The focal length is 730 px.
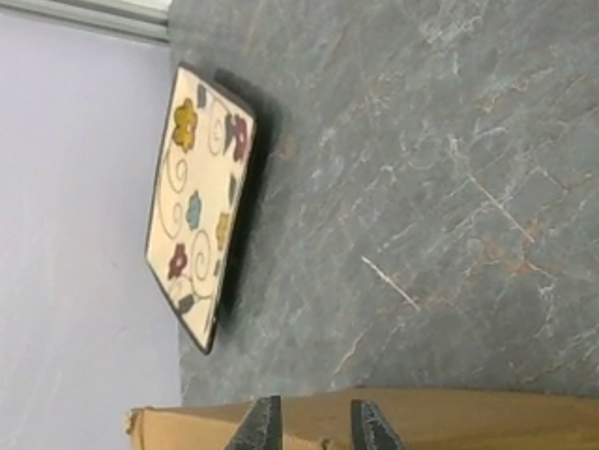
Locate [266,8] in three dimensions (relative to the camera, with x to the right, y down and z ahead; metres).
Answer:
(-0.026, -0.172, 0.614)

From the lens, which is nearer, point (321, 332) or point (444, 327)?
point (444, 327)

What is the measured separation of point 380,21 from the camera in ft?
1.507

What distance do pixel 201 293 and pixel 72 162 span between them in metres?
0.263

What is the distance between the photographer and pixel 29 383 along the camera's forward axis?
73.6cm

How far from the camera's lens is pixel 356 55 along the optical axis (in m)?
0.481

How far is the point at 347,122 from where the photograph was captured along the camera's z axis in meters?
0.483

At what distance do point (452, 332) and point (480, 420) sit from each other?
11.1 centimetres

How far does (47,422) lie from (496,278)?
21.62 inches

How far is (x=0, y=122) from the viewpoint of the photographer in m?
0.801

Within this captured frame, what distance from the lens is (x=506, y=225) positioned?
1.130ft

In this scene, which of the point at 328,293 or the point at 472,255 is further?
the point at 328,293

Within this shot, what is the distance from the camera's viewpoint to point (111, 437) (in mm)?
756

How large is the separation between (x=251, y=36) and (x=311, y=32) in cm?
11.2

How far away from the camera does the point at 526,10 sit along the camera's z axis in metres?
0.348

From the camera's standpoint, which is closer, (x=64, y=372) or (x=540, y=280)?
(x=540, y=280)

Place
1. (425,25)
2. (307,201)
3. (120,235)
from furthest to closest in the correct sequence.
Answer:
1. (120,235)
2. (307,201)
3. (425,25)

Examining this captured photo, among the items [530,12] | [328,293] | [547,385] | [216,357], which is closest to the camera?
[547,385]

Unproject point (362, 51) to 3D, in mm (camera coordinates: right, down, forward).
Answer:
(40, -108, 476)

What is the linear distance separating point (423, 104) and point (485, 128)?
5.5cm

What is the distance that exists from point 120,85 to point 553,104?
0.645 meters

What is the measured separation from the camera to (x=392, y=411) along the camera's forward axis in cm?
29.9

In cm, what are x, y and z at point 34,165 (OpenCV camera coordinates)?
(-28.2, -6.1, 80.4)
